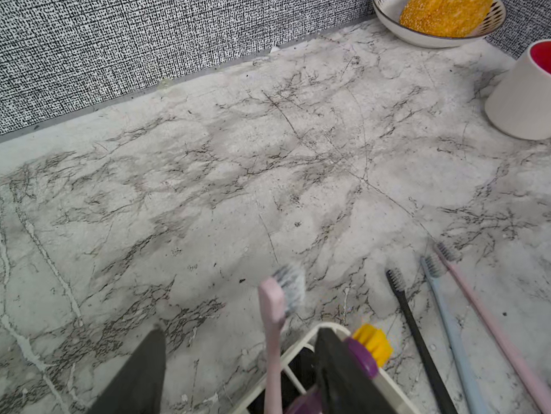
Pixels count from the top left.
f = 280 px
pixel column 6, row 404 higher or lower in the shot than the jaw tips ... lower
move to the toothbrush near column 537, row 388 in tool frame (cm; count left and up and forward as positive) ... -24.0, -15.1, 6.8
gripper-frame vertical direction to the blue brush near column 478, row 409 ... down
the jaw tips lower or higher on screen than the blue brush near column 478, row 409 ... higher
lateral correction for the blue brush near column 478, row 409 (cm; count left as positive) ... -18.7
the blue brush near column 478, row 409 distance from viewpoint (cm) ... 21.7
